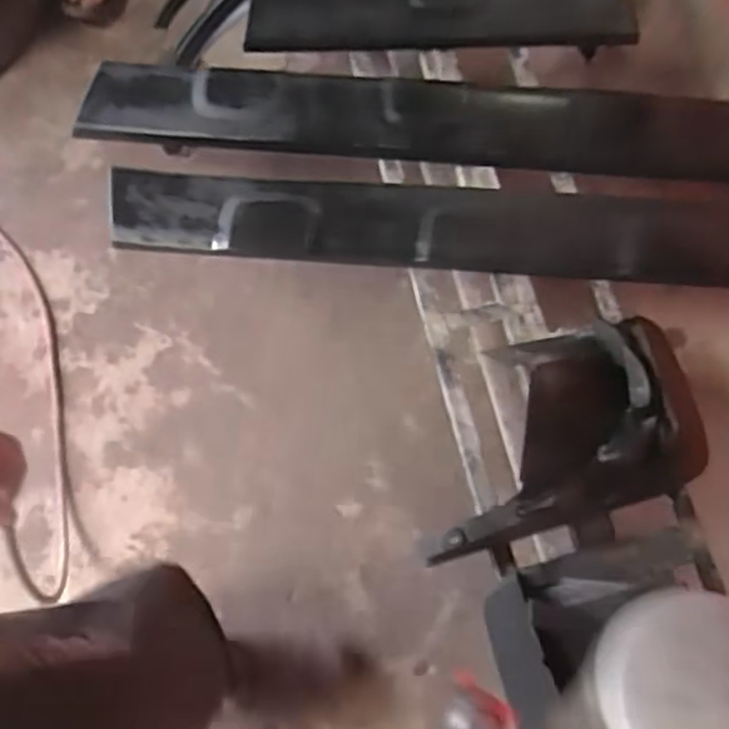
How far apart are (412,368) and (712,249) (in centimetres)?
50.5

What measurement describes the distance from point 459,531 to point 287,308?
583 mm

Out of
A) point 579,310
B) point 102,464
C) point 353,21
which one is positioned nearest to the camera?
point 579,310

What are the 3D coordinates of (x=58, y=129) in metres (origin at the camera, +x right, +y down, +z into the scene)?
(-0.610, -0.467, 1.558)

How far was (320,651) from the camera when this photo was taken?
1224 millimetres

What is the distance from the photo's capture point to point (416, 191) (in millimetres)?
1073

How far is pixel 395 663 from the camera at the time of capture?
1206 millimetres

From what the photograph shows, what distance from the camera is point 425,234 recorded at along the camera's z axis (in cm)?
106.5

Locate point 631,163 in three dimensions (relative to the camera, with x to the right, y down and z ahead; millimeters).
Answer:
(382, -287, 1113)

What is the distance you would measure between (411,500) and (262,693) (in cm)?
38.1

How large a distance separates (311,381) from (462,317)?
1.281 ft

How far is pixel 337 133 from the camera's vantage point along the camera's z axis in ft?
3.640

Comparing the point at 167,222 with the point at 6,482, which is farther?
the point at 167,222

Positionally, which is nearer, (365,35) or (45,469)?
(365,35)

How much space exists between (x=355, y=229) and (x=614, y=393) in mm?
415

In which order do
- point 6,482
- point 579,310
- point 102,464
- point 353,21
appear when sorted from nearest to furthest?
point 6,482, point 579,310, point 353,21, point 102,464

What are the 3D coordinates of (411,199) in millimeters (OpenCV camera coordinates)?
(64, -225, 1066)

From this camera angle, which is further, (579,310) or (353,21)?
(353,21)

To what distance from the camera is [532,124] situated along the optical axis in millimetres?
1111

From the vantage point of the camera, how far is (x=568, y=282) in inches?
41.86

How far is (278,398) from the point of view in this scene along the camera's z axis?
1.361 meters

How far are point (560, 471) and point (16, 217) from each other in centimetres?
117.4

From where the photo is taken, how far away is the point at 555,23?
115.1 centimetres
